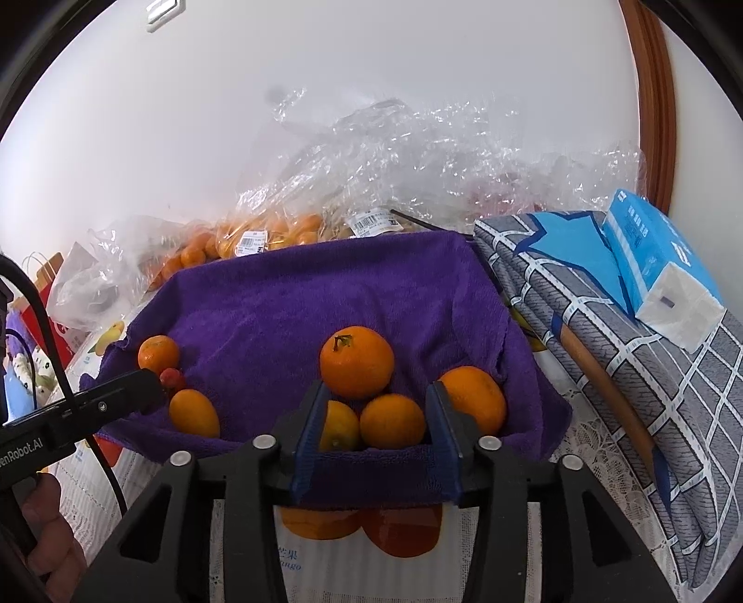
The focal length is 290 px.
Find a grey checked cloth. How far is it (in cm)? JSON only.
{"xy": [603, 348], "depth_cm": 11.8}
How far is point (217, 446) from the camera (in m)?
0.113
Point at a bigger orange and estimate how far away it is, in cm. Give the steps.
Pixel: (355, 362)
Opposite edges: (319, 363), (394, 363)
Size in the image = 394 - 319 = 75 px
Real size ≈ 4.2 cm
Depth = focal length * real size / size in the image = 290 * 4.2 / 75 = 16.2 cm
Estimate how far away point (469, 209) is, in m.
0.291
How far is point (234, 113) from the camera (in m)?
0.315
